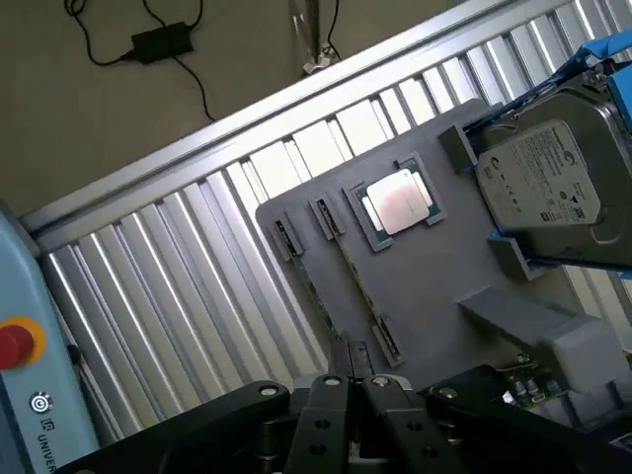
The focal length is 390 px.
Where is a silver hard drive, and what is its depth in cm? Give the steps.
Location: (548, 178)
Opposite edges: (533, 100), (590, 262)
Apparent span = √((590 − 533)² + (262 − 100)²) = 172 px
Real span ≈ 10.0 cm
Distance = focal length × real span ÷ apparent span = 390 × 10.0 ÷ 172 = 22.7 cm
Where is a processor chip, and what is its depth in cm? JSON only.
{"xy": [400, 202], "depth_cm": 30.2}
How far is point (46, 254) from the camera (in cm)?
32.7
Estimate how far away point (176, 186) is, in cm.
32.4
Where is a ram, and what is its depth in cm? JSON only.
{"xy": [361, 288], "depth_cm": 31.1}
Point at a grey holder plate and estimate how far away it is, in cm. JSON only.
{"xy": [434, 276], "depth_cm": 31.7}
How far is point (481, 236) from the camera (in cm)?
31.6
